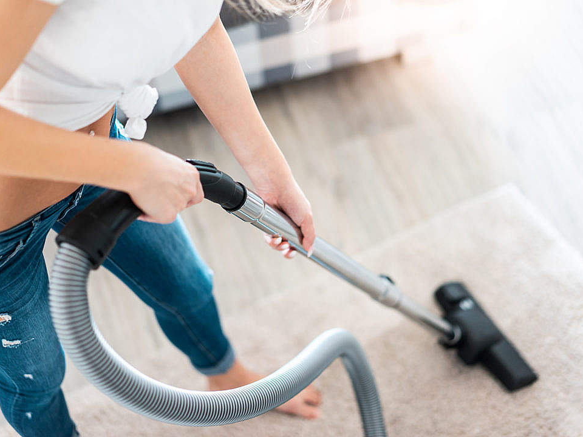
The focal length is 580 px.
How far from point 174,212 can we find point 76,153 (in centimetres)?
12

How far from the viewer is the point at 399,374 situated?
1.35m

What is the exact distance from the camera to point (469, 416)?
1273 mm

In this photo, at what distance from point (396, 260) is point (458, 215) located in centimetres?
23

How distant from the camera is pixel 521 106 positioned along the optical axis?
1.87 meters

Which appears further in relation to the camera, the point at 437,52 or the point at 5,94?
the point at 437,52

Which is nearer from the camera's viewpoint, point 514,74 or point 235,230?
point 235,230

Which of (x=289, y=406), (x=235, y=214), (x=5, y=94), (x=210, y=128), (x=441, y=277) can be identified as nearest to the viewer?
(x=5, y=94)

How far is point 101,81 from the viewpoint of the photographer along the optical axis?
0.61 metres

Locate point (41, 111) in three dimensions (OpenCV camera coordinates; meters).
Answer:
(-0.26, -0.11, 0.61)

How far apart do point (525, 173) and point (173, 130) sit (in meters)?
1.07

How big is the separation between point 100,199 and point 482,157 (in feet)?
4.61

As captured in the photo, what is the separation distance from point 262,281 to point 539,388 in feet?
2.31

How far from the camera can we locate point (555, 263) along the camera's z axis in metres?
1.49

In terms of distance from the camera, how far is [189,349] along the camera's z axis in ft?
3.75

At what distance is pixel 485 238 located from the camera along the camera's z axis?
155cm

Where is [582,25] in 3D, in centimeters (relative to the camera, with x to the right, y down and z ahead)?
(104, -69, 207)

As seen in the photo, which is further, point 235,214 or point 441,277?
point 441,277

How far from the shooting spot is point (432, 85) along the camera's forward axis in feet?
6.32

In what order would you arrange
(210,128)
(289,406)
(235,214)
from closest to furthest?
(235,214), (289,406), (210,128)

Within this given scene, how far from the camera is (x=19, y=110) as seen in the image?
23.7 inches

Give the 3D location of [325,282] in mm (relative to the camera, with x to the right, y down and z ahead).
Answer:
(89, 167, 1505)

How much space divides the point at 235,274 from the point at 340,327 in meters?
0.31
